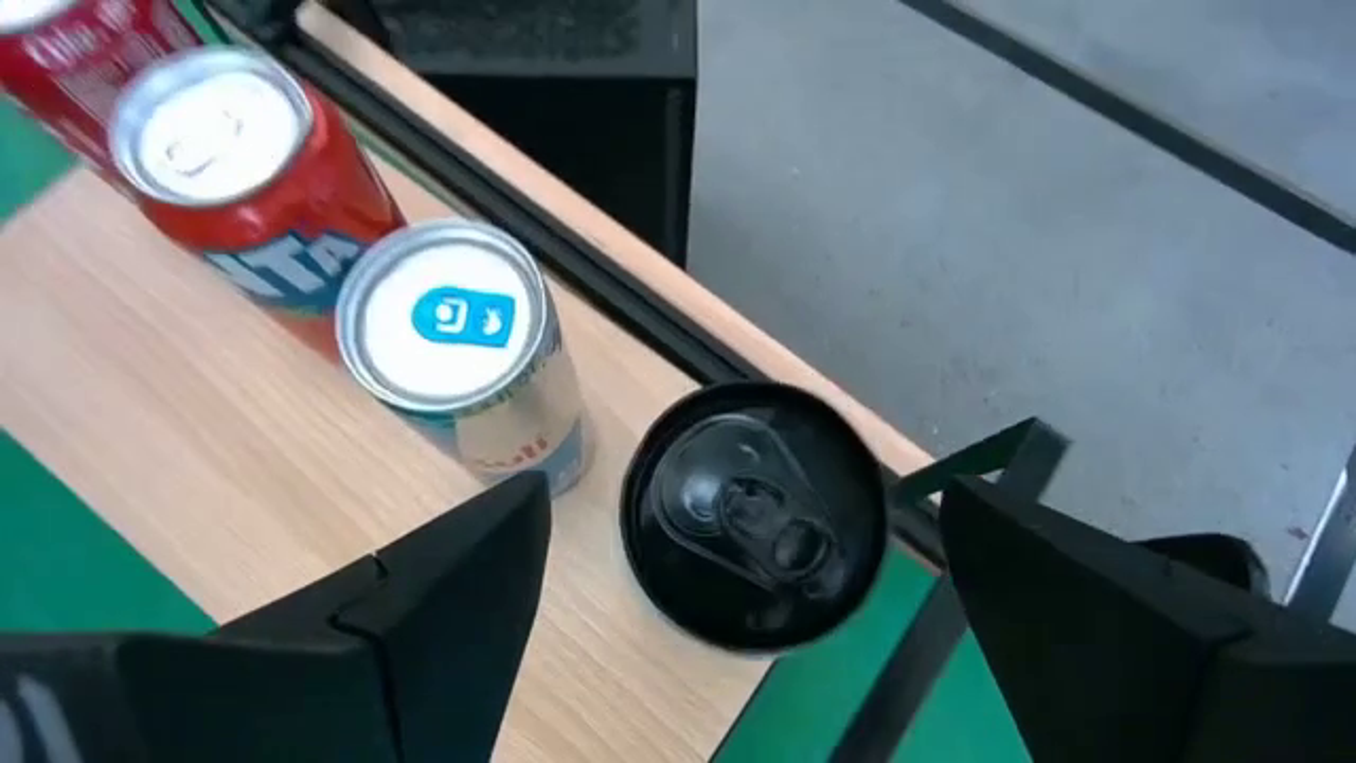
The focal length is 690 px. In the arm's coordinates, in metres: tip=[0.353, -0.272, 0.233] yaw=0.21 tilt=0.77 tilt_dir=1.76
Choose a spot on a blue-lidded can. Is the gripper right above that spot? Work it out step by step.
Blue-lidded can: at (452, 329)
Where the gripper would land: (730, 545)
Offset right in the image ≈ -0.067 m
Offset up in the image ≈ 0.054 m
Image right, in the arm's axes = (cos(yaw), sin(yaw)) = (cos(0.21), sin(0.21)) = (0.978, 0.208)
Image up, in the arm's axes = (-sin(yaw), cos(yaw)) = (-0.208, 0.978)
Move = offset right × image right + offset up × image up = -0.067 × (0.978, 0.208) + 0.054 × (-0.208, 0.978) = (-0.077, 0.039) m
New position = tip + move = (0.353, -0.272) + (-0.077, 0.039) = (0.276, -0.233) m
Length of the move = √((-0.077)² + 0.039²) = 0.086 m
Lined up (within 0.02 m)? 0.086 ≥ 0.02, so no
